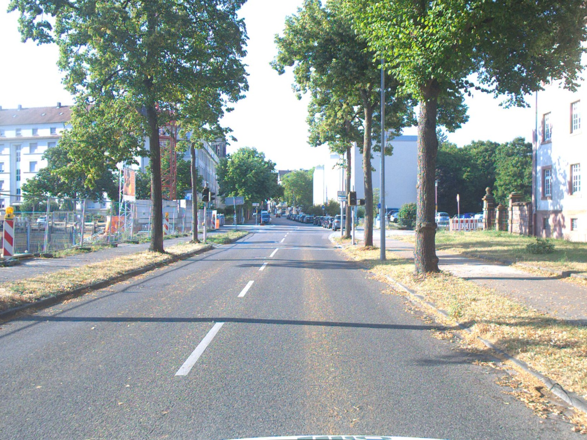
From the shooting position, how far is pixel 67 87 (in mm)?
21565

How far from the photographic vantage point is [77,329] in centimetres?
855

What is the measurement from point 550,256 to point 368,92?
11.3 metres

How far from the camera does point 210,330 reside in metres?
8.13

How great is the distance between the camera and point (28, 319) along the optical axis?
30.3 ft

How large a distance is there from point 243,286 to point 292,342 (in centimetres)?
630

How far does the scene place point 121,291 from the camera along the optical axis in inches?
513

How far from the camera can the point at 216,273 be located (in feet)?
54.7

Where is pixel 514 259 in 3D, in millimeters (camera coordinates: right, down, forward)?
(6863, 1166, 18172)

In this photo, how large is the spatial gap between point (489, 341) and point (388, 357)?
1563 mm

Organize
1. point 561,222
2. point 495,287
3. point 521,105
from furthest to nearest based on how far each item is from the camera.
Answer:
point 561,222, point 521,105, point 495,287

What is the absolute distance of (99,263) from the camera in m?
17.9

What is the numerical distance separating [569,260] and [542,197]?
21328 millimetres

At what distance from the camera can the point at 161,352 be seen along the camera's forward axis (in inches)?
267

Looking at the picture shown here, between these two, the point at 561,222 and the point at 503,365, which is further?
the point at 561,222

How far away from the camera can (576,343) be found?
22.7ft

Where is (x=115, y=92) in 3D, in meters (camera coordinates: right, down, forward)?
(-6.59, -4.51, 22.14)

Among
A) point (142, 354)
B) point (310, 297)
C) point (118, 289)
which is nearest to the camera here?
point (142, 354)

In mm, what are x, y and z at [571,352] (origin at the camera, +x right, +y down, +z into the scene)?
(3006, 1366, 6324)

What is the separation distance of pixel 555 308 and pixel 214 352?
5819mm

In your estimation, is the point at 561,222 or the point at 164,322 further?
the point at 561,222

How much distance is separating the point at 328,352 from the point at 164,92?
15540 millimetres
